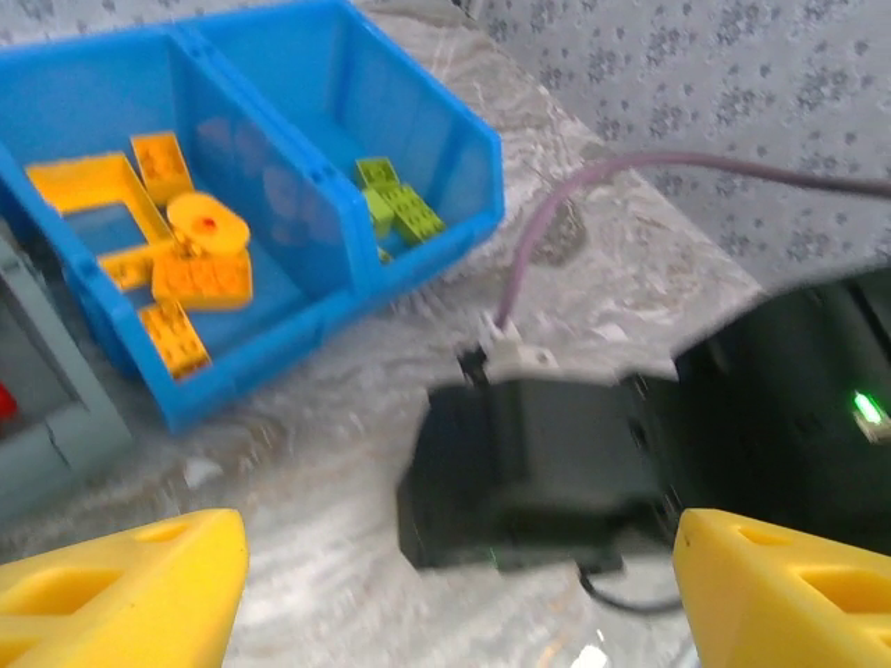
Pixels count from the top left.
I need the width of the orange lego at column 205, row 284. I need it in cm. 3.8 centimetres
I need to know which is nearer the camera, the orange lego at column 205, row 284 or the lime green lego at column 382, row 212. the orange lego
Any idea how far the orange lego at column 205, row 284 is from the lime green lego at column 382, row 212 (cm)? 15.2 centimetres
